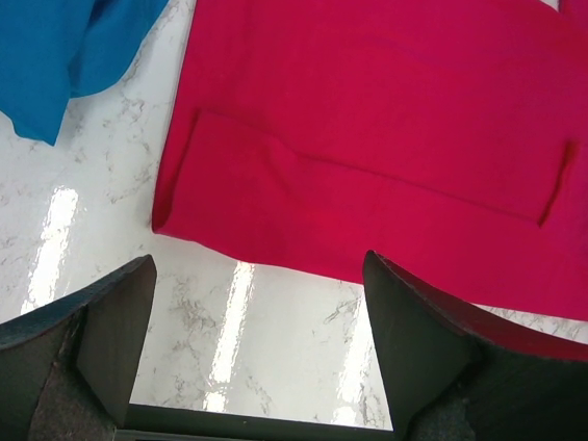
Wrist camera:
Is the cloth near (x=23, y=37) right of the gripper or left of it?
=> left
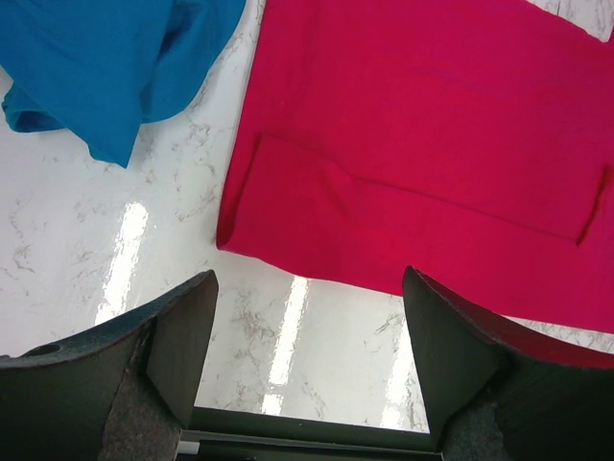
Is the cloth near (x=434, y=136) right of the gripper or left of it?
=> right
